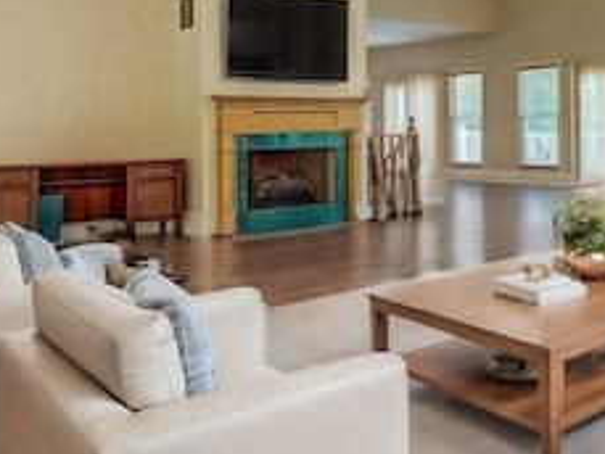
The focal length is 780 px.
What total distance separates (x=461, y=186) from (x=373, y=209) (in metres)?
4.34

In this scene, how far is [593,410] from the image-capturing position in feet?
8.54

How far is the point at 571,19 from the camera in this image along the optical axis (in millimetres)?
11371

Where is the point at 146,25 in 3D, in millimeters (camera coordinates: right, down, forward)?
(-1420, -2010, 8329)

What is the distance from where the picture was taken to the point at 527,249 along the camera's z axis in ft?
20.7

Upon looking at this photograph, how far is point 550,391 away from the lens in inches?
95.3

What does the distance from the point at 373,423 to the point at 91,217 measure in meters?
6.69

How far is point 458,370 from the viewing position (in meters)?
3.12

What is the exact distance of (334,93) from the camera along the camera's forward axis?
8.71m

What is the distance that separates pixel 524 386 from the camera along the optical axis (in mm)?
2856

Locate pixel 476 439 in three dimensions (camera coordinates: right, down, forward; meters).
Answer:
(0.63, 0.76, 2.72)

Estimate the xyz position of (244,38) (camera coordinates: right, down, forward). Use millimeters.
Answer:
(-484, -1871, 8050)

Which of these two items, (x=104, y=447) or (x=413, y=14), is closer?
(x=104, y=447)

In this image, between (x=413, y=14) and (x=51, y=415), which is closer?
(x=51, y=415)

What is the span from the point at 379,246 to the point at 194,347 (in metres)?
5.37

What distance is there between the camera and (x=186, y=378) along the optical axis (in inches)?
65.8

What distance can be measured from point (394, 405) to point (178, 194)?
6.67 meters

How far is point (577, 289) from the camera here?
10.1 ft

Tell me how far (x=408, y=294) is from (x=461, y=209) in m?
6.44

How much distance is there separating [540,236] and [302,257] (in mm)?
2219
